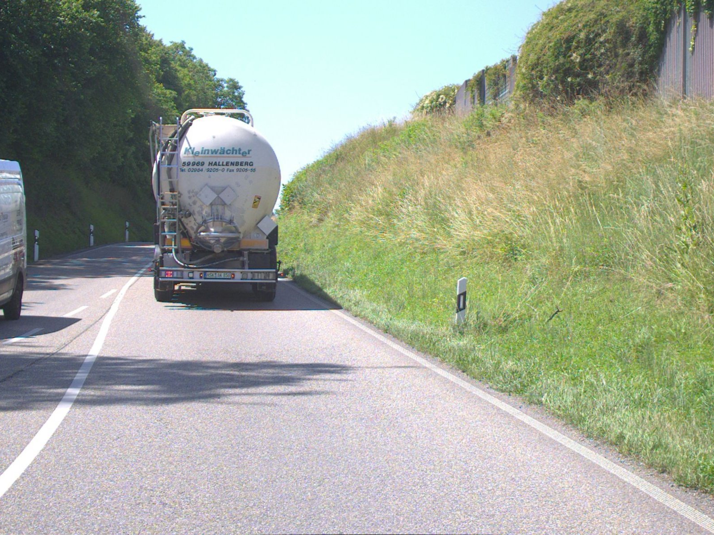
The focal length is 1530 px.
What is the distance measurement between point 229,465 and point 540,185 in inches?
818

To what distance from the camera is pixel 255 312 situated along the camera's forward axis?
90.4ft

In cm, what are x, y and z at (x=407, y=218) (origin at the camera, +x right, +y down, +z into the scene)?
(136, -130, 4103)

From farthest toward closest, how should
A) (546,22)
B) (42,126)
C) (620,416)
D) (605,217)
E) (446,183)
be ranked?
1. (42,126)
2. (546,22)
3. (446,183)
4. (605,217)
5. (620,416)

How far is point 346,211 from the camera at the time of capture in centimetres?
5174

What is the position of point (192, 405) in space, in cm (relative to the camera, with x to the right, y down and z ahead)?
(-150, 125, 1392)

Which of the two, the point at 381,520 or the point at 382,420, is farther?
the point at 382,420

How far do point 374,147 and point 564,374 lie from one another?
41164 mm

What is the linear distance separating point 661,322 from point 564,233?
7.56 metres

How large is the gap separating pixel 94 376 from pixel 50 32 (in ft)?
135

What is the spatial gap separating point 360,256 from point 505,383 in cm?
2507

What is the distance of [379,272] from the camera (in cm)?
3553

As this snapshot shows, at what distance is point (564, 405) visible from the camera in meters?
13.3

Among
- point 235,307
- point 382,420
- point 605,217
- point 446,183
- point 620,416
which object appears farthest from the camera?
point 446,183

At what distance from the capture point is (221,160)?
29.1 m

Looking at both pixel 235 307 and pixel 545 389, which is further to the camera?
pixel 235 307

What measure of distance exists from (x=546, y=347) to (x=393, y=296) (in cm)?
1131

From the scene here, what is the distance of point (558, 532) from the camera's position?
318 inches

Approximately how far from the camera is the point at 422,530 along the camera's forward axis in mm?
8048

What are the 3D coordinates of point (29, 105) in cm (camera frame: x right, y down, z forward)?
(-1206, -593, 5642)

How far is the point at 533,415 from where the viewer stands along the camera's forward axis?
12896 millimetres

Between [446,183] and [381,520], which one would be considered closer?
[381,520]

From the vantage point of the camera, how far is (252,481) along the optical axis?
31.8ft
